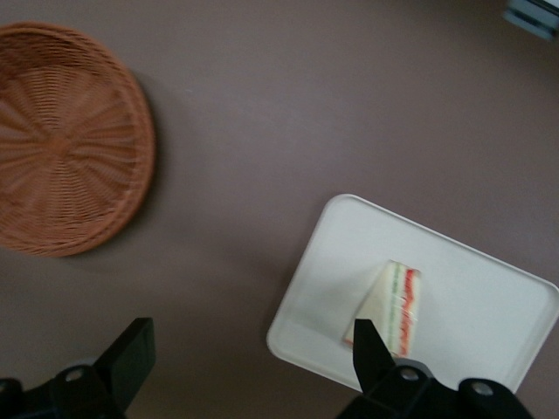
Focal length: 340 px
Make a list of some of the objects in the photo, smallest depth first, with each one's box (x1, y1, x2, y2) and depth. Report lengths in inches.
- brown wicker basket: [0, 23, 155, 256], 18.3 in
- white rectangular tray: [267, 195, 559, 391], 19.7 in

